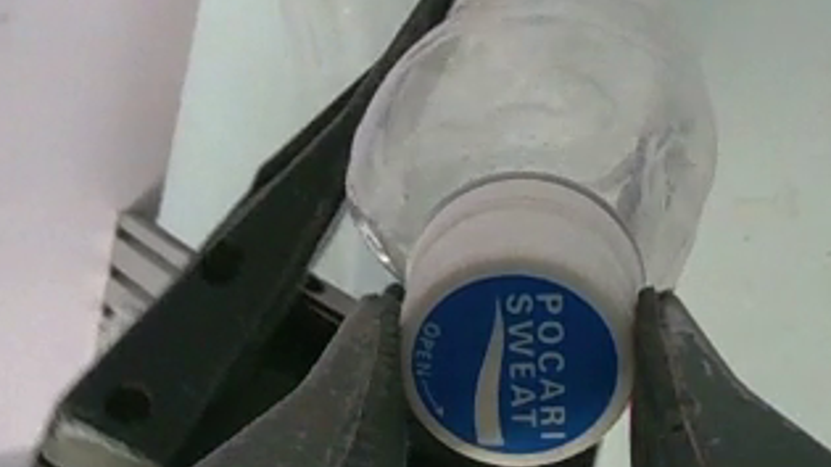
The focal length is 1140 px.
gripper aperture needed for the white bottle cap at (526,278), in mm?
26
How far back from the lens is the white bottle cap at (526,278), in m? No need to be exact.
0.13
